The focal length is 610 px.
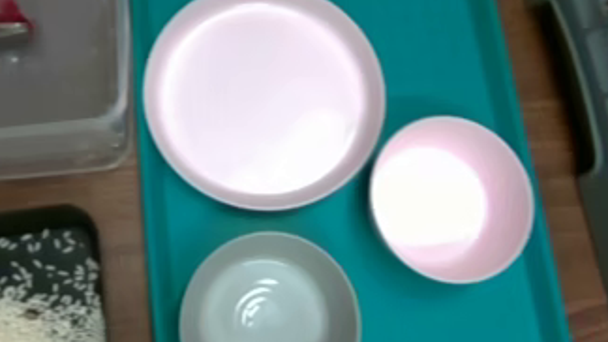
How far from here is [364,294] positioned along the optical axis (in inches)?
18.48

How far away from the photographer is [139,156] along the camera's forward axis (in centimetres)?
46.2

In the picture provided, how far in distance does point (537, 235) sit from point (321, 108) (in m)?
0.19

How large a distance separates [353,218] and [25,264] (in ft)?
0.82

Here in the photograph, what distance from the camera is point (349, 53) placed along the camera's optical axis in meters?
0.50

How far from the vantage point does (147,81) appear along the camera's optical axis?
1.483 ft

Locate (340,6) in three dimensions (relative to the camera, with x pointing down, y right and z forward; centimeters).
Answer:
(-13.9, 3.0, 52.0)

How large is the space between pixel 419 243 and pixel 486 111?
13.4cm

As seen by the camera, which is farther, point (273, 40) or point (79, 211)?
point (273, 40)

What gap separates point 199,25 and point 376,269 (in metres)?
0.23

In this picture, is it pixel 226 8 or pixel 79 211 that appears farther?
pixel 226 8

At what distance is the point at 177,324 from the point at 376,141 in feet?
0.66

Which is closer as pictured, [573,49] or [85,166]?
[85,166]

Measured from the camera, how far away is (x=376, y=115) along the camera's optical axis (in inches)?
18.94

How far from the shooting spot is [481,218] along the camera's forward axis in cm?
48.0

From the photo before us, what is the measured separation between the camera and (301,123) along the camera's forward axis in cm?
48.5

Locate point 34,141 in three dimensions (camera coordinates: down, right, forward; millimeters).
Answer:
(-19, -177, 385)

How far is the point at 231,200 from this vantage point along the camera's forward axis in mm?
447

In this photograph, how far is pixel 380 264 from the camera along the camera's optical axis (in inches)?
18.76

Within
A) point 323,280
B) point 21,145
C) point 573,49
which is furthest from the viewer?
point 573,49

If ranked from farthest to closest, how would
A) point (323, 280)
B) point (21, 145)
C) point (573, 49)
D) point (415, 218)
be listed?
point (573, 49) → point (415, 218) → point (323, 280) → point (21, 145)

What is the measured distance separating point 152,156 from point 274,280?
0.428 feet

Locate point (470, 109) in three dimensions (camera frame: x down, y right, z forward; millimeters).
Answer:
(-51, 136, 520)
